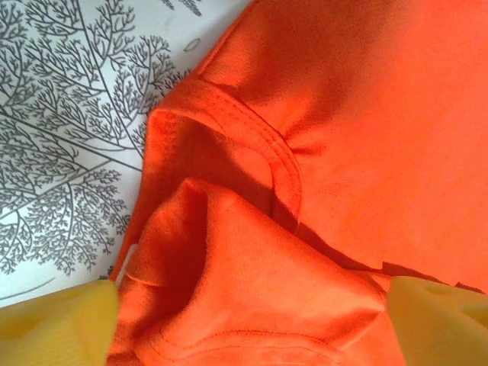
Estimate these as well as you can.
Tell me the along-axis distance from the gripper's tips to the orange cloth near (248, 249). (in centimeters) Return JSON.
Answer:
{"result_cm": 2.9}
